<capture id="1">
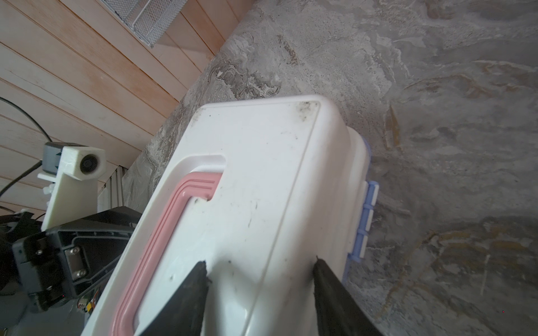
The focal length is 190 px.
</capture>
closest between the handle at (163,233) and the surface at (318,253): the surface at (318,253)
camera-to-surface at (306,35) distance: 0.34 m
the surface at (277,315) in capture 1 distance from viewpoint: 0.07 m
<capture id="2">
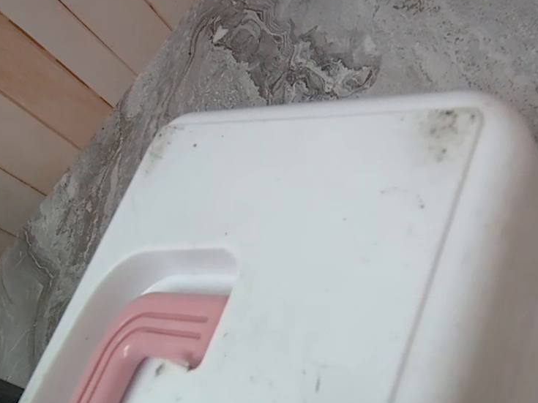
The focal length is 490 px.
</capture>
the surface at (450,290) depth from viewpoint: 0.08 m
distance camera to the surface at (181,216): 0.15 m
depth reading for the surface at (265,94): 0.41 m
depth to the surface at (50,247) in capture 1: 0.18 m
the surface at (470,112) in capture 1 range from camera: 0.17 m
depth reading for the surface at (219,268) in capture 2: 0.13 m
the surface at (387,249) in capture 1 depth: 0.16 m
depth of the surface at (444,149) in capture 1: 0.17 m
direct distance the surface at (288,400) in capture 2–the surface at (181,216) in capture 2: 0.07 m
